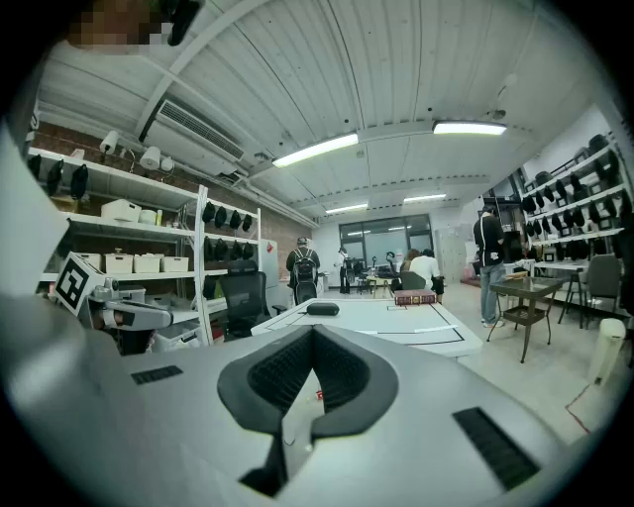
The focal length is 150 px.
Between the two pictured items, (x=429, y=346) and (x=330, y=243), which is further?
(x=330, y=243)

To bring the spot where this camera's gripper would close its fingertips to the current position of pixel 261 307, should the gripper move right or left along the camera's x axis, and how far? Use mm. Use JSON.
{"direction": "left", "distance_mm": 637}

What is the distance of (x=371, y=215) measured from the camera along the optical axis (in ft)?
16.631

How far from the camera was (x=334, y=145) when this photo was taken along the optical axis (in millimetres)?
1692

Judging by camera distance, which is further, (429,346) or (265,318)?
(265,318)

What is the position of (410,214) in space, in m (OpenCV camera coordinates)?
(3.269, -1.283, 4.686)

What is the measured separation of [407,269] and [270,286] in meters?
2.464

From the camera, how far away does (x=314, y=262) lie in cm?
238.7

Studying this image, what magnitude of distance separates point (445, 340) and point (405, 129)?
247.2 cm

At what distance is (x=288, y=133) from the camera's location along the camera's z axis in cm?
181.8

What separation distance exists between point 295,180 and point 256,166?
985 millimetres

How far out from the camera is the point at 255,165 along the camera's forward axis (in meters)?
2.470

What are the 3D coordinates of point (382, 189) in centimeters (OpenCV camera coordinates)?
(167.9, -157.5, 350.9)

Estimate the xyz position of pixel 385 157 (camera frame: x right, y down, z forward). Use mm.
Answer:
(1315, -1790, 2463)

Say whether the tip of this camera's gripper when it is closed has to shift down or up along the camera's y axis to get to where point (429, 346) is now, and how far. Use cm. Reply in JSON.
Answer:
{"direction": "down", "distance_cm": 21.7}

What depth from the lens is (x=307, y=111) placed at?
1.478m

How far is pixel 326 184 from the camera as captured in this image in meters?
3.490

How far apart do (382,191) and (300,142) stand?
2441 mm

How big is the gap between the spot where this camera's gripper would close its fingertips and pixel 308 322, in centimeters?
59.4

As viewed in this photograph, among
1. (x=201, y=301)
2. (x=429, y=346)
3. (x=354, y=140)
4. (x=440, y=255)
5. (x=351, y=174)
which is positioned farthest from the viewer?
(x=440, y=255)

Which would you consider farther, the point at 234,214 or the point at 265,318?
the point at 234,214

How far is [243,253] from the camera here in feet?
6.366

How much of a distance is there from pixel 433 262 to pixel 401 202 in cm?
336.1

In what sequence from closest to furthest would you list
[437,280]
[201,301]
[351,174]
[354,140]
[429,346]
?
[429,346] → [201,301] → [354,140] → [437,280] → [351,174]

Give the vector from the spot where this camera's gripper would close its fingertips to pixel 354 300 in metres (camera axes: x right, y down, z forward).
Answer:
(0.248, 0.272, 0.832)

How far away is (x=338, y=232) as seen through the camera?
17.042ft

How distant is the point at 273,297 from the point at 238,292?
110.7cm
